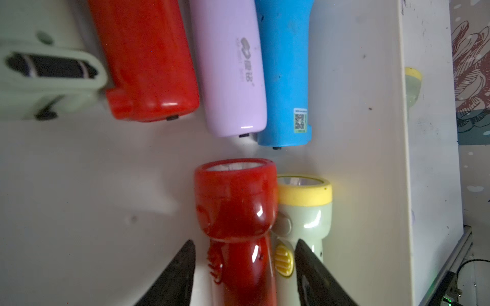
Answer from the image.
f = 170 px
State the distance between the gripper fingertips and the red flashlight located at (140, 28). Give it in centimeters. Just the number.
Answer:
10.7
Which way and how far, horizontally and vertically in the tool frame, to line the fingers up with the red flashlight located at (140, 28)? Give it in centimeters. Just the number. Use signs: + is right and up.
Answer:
[-4.1, 9.7]
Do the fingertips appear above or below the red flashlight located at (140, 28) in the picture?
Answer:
below
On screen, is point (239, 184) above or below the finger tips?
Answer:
above
